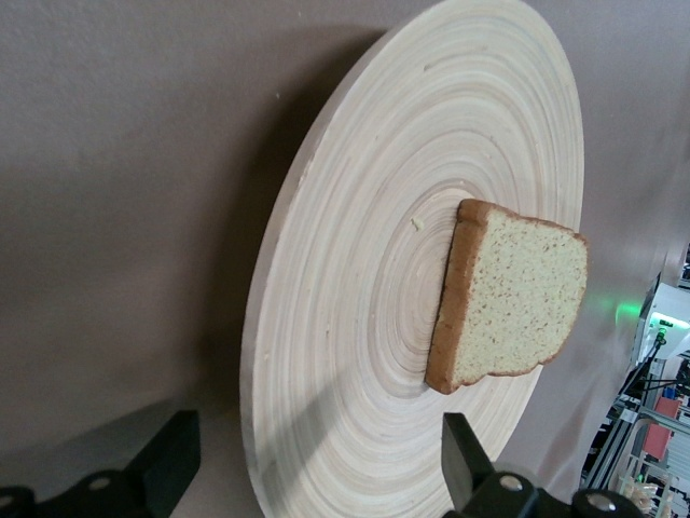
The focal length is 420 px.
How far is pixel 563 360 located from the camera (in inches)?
22.07

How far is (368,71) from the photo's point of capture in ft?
0.433

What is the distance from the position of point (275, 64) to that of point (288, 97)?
0.042ft

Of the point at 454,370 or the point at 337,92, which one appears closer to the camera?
the point at 337,92

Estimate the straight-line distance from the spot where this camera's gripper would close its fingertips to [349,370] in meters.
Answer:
0.037

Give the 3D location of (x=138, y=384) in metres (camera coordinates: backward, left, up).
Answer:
(-0.142, 0.072, -0.041)

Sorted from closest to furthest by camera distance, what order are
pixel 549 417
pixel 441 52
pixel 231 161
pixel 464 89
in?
pixel 231 161 → pixel 441 52 → pixel 464 89 → pixel 549 417

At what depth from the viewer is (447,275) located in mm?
250

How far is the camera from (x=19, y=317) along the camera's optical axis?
113 mm

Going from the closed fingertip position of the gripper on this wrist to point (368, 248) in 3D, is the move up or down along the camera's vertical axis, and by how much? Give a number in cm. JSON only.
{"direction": "up", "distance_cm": 6.9}

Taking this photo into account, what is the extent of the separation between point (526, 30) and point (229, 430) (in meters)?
0.236

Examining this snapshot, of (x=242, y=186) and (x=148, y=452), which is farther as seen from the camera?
(x=242, y=186)

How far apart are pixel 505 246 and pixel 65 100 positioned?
22.4 centimetres

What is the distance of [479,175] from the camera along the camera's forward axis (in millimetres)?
247

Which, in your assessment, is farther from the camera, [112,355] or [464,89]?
[464,89]

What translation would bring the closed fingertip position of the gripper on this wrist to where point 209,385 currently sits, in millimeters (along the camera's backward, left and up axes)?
(0, 44, 14)

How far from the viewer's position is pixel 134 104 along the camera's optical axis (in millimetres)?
121

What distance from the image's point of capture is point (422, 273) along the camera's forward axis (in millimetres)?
234

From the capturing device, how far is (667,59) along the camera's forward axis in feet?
2.005

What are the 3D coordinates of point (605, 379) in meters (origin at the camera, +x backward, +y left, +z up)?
(-0.863, -0.536, -0.241)

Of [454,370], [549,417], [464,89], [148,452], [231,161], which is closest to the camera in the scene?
[148,452]

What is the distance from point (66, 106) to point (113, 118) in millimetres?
12

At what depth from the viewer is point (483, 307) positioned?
25.3 cm

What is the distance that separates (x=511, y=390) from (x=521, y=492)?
23.9cm

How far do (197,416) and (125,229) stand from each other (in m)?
0.070

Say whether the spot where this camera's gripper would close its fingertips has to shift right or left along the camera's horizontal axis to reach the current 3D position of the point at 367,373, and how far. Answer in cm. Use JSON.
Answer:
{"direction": "right", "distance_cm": 2.0}

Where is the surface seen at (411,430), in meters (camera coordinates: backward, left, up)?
(-0.253, -0.038, -0.101)
